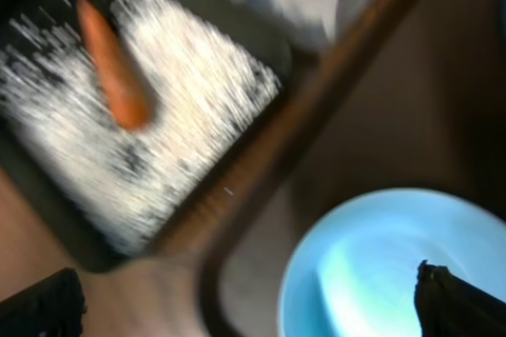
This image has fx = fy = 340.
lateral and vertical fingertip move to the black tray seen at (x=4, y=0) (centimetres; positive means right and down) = (-21.2, -8.6)
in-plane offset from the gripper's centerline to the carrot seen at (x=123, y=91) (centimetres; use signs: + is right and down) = (-8.5, -2.3)
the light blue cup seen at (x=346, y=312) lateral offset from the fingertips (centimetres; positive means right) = 6.0
